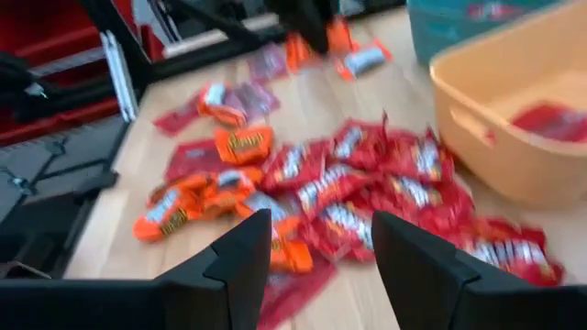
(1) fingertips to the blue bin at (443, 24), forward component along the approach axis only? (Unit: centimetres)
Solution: Measured along the approach axis, the fingertips are short of the blue bin at (443, 24) by 27 centimetres.
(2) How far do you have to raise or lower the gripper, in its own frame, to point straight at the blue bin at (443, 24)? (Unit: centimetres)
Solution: The TCP, moving up or down in the gripper frame to center on the blue bin at (443, 24), needs to go 9 centimetres up.
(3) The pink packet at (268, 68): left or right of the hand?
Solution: Relative to my fingers, the pink packet at (268, 68) is on my left.
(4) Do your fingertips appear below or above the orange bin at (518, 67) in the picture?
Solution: In the picture, the fingertips are below the orange bin at (518, 67).
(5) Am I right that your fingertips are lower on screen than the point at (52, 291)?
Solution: No.
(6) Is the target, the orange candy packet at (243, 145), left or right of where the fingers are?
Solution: Relative to the gripper, the orange candy packet at (243, 145) is on the left.
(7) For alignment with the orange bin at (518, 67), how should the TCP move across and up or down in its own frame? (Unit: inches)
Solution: Aligning the claw with the orange bin at (518, 67) in the gripper frame takes 8 inches to the right and 2 inches up.
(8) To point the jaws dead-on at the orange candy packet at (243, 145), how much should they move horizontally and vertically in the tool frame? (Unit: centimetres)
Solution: To line the gripper up with the orange candy packet at (243, 145) in its own frame, it should move 7 centimetres to the left and 4 centimetres down.
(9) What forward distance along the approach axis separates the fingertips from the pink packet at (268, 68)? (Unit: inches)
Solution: Along the gripper's pointing direction, the pink packet at (268, 68) lies ahead of the fingertips by 17 inches.
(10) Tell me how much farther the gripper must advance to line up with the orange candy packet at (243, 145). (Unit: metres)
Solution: The approach-axis offset between the TCP and the orange candy packet at (243, 145) is 0.24 metres.
